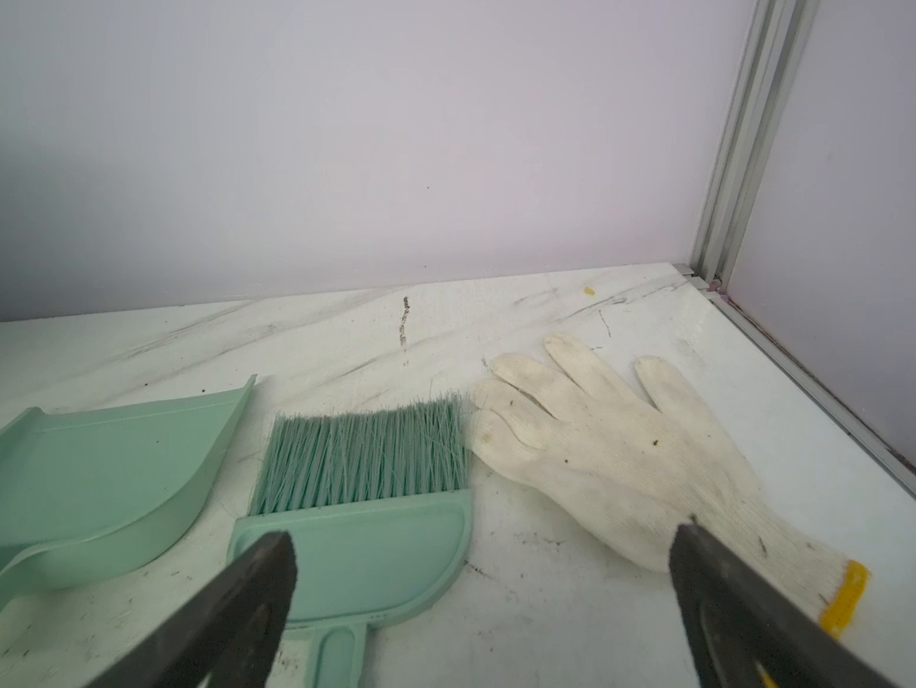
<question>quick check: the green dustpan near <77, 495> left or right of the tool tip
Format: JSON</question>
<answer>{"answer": "left"}</answer>
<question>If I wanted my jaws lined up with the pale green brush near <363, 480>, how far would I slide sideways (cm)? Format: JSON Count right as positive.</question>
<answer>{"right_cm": -6.3}</answer>
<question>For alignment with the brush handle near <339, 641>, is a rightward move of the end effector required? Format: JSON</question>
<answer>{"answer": false}</answer>
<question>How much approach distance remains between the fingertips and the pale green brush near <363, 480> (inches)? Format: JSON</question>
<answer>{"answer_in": 4.1}</answer>
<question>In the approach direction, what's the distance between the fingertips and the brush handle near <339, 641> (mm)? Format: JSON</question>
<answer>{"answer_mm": 34}</answer>
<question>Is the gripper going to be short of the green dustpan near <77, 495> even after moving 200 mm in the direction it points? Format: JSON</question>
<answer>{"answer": false}</answer>
